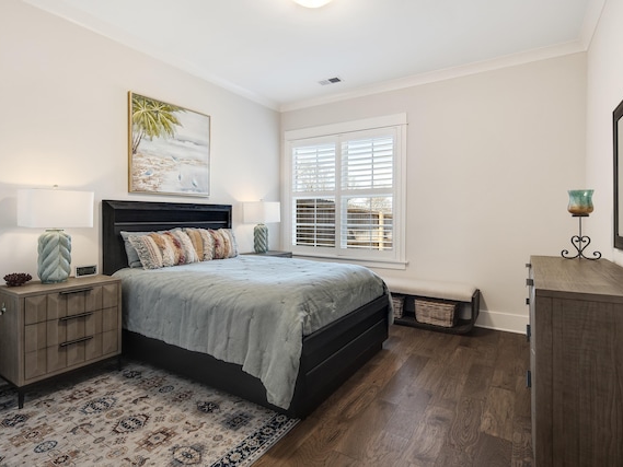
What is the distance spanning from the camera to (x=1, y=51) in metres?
2.50

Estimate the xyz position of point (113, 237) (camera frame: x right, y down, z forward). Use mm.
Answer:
(-1737, 38, 3131)

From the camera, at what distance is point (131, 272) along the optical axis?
291 centimetres

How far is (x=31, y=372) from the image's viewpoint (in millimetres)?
2224

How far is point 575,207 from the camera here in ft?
7.50

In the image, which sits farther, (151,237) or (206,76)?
(206,76)

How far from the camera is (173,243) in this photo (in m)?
3.25

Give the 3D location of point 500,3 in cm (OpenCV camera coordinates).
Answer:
(144, -174, 262)

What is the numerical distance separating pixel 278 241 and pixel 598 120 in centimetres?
384

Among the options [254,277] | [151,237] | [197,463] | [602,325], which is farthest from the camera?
[151,237]

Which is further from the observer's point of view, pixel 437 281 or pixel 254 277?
pixel 437 281

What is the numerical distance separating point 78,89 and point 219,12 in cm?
131

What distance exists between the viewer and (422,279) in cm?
401

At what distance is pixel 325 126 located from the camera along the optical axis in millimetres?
4711

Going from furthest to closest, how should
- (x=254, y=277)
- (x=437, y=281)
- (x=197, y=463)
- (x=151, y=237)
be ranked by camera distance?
1. (x=437, y=281)
2. (x=151, y=237)
3. (x=254, y=277)
4. (x=197, y=463)

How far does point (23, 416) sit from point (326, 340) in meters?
1.85

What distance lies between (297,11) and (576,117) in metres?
2.69

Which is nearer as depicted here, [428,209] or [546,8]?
[546,8]

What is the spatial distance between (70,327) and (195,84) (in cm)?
272

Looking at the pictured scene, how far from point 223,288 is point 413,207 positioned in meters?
2.59

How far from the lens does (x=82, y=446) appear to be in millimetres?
1826

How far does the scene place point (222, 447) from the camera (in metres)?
1.80

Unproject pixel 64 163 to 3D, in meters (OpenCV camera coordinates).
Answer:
(-1.96, -0.56, 2.84)
